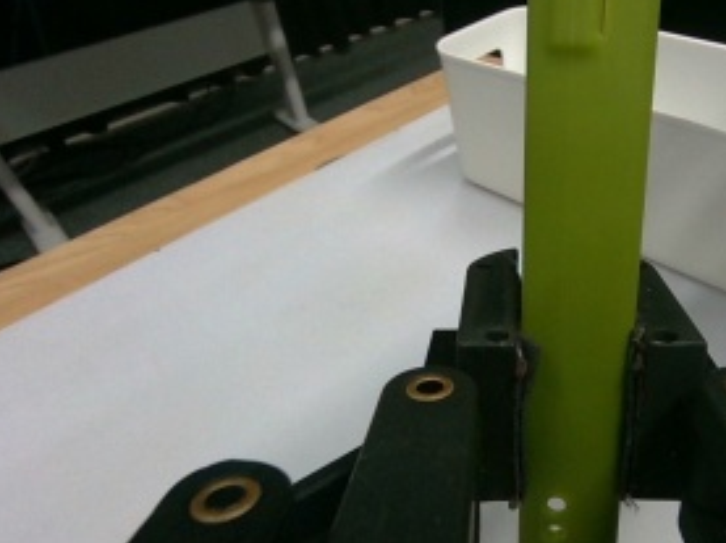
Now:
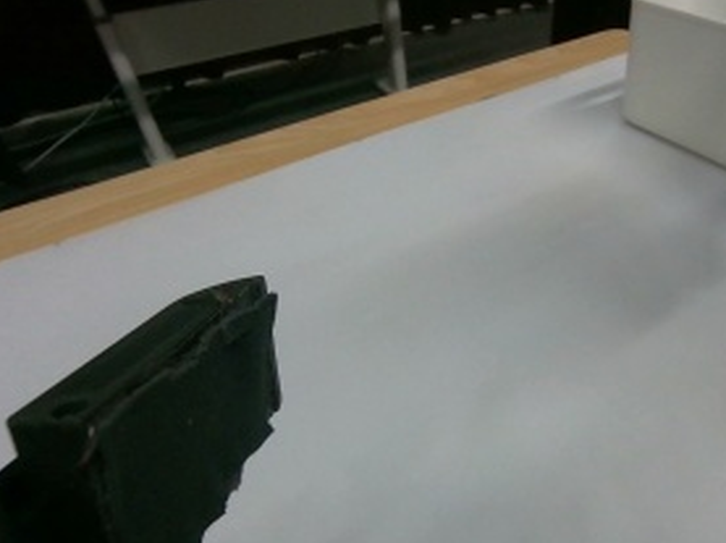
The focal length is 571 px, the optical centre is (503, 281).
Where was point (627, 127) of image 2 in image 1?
[470, 187]
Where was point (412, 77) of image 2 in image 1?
[313, 106]
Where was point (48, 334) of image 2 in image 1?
out of view
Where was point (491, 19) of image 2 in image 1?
[391, 31]
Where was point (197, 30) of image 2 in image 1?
[60, 88]
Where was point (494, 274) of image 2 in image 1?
[292, 422]
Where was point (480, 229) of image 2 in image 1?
[285, 357]
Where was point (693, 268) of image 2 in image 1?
hidden
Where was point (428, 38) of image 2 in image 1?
[327, 59]
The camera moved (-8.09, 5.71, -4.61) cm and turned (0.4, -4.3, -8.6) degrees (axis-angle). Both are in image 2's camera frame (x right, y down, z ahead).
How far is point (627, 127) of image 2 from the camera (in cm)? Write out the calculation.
Match in image 1: (470, 187)
Lens distortion: small
With the camera's turn undone = (470, 187) rotated by (-0.4, 4.3, 8.6) degrees = (527, 190)
Parallax in x = 527 - 627 = -100 px
Pixels from centre = 527 - 503 = 24 px
Depth = (focal length * move right - pixels from centre * move ahead) / parallax = (571 * (-8.09) - 24 * (-4.61)) / (-100) = (-4619.39 - (-110.64)) / (-100) = -4508.75 / (-100) = 45.1 cm
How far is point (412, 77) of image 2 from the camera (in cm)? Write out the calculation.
Match in image 1: (313, 106)
Lens distortion: small
With the camera's turn undone = (313, 106) rotated by (-0.4, 4.3, 8.6) degrees = (387, 91)
Parallax in x = 387 - 412 = -25 px
Pixels from centre = 387 - 503 = -116 px
Depth = (focal length * move right - pixels from centre * move ahead) / parallax = (571 * (-8.09) - (-116) * (-4.61)) / (-25) = (-4619.39 - 534.76) / (-25) = -5154.15 / (-25) = 206.2 cm
